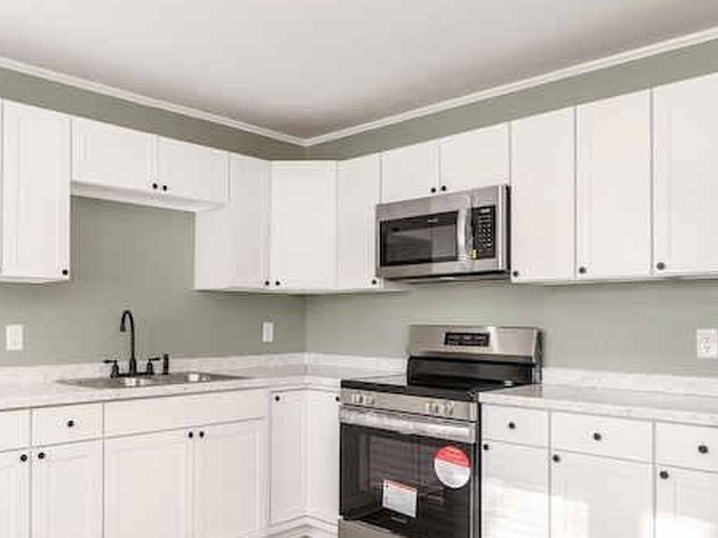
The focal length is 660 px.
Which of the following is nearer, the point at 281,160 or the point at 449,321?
the point at 449,321

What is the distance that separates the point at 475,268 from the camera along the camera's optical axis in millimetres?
3201

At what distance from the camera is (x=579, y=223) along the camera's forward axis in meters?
2.96

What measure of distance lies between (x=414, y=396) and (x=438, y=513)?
1.73ft

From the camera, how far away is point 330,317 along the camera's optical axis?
172 inches

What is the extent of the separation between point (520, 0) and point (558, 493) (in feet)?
6.39

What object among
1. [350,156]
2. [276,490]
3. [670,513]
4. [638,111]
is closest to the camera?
[670,513]

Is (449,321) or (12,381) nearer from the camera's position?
(12,381)

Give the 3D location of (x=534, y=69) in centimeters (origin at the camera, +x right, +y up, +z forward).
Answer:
(86, 98, 340)

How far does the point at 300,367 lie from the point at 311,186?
1.19m

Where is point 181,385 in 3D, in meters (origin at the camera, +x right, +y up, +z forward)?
(-0.83, -0.55, 3.02)

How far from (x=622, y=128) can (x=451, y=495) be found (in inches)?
67.3

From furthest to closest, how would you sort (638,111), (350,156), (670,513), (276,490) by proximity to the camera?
1. (350,156)
2. (276,490)
3. (638,111)
4. (670,513)

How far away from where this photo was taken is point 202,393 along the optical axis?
121 inches

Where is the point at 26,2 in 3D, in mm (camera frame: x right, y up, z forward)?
(-1305, 1043, 2574)

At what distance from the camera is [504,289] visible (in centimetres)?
351

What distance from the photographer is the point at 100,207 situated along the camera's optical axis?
3.40 metres

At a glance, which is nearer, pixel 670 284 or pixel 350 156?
pixel 670 284

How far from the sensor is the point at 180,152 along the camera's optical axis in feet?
11.4

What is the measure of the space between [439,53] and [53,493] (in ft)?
8.46

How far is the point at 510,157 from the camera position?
3203 mm

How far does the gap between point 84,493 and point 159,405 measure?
0.49 meters

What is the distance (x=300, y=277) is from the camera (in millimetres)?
3889
